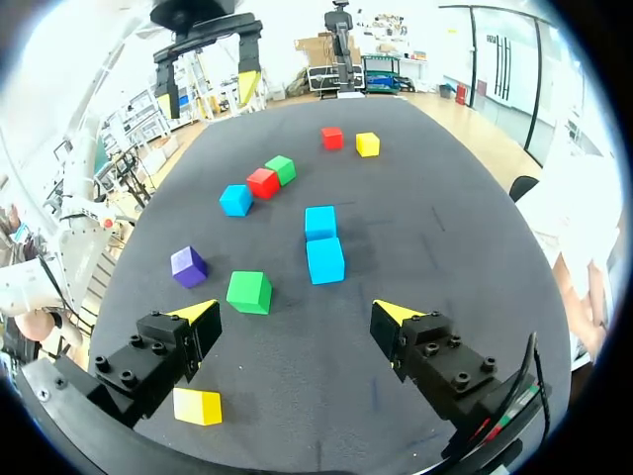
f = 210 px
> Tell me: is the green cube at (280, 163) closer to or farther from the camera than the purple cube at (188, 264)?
Farther.
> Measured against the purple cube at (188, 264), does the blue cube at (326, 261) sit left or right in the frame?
Right.
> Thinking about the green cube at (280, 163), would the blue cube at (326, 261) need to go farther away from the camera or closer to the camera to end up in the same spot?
Farther.
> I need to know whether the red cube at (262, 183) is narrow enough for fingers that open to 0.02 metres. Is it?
No.
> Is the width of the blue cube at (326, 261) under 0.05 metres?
Yes.
